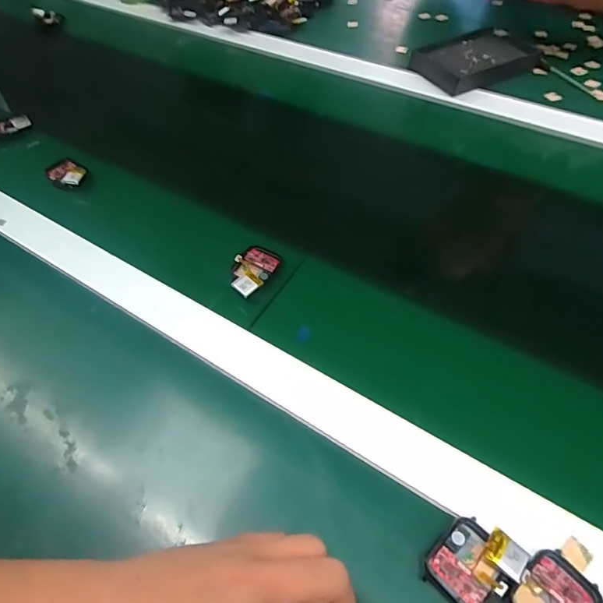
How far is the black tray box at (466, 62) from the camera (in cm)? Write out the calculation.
Opposite edges: (407, 67), (540, 56)
Real size ≈ 17.3 cm
Size in the image = √((540 − 407)² + (67 − 56)²) = 133 px
Focal length ≈ 450 px
Depth = focal length × real size ÷ size in the image = 450 × 17.3 ÷ 133 = 58.5 cm
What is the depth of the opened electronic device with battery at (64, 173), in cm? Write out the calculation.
Opposite edges: (45, 173), (88, 173)
Real size ≈ 4.7 cm
Size in the image = 88 − 45 = 43 px
Depth = focal length × real size ÷ size in the image = 450 × 4.7 ÷ 43 = 49.2 cm
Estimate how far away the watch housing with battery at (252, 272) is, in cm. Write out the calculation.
Opposite edges: (275, 253), (240, 295)
Real size ≈ 4.8 cm
Size in the image = √((275 − 240)² + (295 − 253)²) = 55 px
Depth = focal length × real size ÷ size in the image = 450 × 4.8 ÷ 55 = 39.3 cm
